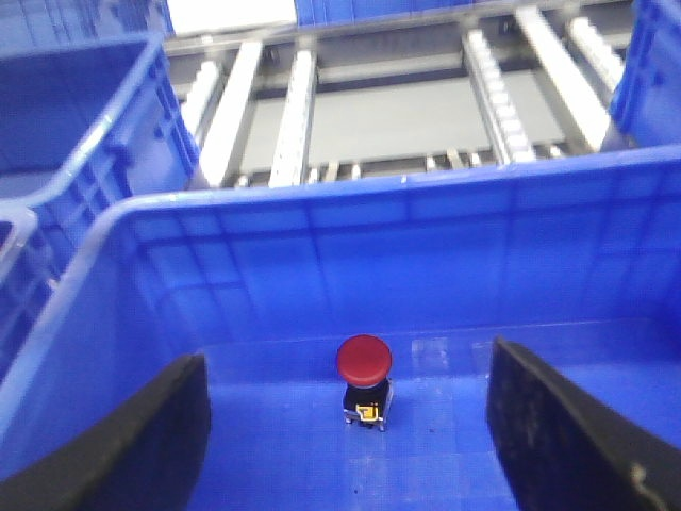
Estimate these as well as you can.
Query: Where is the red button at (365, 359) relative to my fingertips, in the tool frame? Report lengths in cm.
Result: right 1.5 cm; down 13.0 cm; forward 21.2 cm
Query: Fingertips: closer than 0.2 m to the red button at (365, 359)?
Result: no
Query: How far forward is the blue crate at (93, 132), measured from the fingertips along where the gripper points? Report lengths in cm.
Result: 36.8 cm
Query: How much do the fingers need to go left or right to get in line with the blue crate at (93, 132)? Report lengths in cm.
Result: left 21.9 cm
